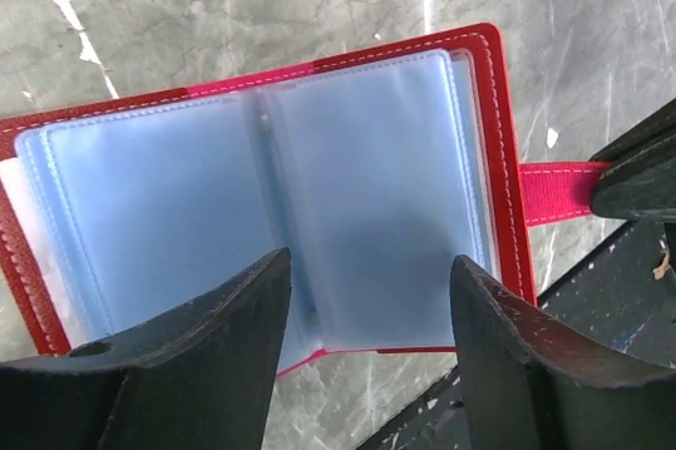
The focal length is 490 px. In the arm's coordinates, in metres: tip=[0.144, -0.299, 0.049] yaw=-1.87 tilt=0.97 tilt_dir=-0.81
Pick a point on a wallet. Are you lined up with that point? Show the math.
Wallet: at (369, 162)
Going straight down, the gripper lands at: (350, 258)
Error right in the picture: about 0.001 m
Error up in the picture: about 0.031 m
Picture right, in the arm's axes = (cos(yaw), sin(yaw)) = (cos(-1.87), sin(-1.87)) = (-0.295, -0.956)
Picture up, in the arm's axes = (-sin(yaw), cos(yaw)) = (0.956, -0.295)
Move = error right * picture right + error up * picture up = 0.001 * (-0.295, -0.956) + 0.031 * (0.956, -0.295) = (0.029, -0.010) m
Target = tip + move = (0.144, -0.299) + (0.029, -0.010) = (0.173, -0.309) m
Length of the move = sqrt(0.029^2 + (-0.010)^2) = 0.031 m
Lined up (within 0.02 m)? 0.031 >= 0.02, so no
